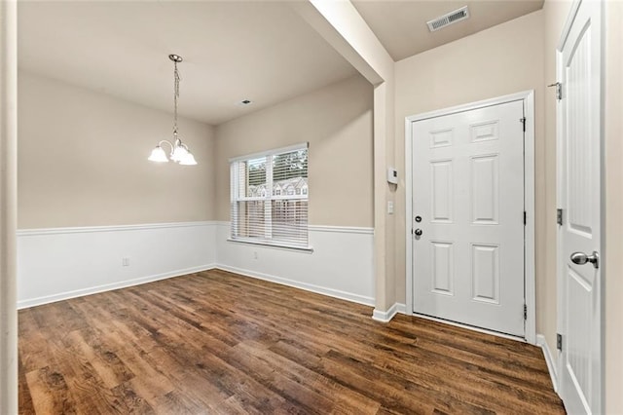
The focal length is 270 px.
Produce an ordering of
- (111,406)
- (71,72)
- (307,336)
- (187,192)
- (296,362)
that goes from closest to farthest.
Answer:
(111,406) < (296,362) < (307,336) < (71,72) < (187,192)

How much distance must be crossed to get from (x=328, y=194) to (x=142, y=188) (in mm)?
2980

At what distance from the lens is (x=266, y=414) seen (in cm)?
153

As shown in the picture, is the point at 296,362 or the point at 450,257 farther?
the point at 450,257

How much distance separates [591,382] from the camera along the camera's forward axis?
116 centimetres

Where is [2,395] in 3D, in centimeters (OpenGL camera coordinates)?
(-72, -43, -62)

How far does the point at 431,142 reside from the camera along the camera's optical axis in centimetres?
272

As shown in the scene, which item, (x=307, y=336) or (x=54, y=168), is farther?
(x=54, y=168)

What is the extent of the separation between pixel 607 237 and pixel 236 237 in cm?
464

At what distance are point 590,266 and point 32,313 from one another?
483 cm

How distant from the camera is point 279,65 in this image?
3096 millimetres

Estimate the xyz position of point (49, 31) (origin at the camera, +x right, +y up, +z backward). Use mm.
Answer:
(-2444, 1637, -2502)

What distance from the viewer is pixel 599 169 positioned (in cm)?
109

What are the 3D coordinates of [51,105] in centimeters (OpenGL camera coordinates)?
(-329, 129, -340)

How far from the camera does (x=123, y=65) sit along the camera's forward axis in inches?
121

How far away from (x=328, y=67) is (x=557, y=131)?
7.47 feet

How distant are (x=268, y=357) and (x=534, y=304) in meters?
2.24

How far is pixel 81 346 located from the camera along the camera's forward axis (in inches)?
90.8

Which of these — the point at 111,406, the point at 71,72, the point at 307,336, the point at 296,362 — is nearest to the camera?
the point at 111,406

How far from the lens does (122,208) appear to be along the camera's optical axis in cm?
403

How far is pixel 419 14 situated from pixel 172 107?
3768mm

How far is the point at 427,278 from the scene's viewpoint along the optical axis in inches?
109

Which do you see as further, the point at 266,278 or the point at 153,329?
the point at 266,278
